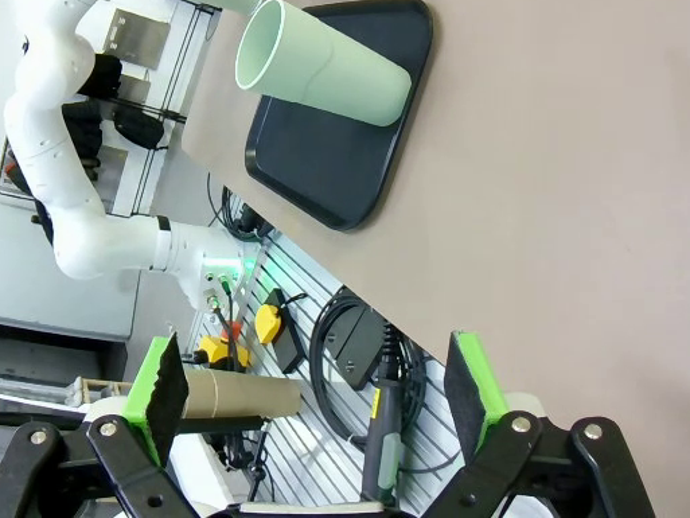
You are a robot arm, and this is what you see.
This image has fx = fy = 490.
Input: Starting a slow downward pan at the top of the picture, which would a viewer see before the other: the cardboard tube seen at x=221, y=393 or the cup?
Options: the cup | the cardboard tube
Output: the cup
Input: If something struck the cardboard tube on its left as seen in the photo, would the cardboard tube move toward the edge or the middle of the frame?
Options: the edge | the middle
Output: the middle
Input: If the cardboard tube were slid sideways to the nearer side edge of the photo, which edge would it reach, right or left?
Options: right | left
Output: left
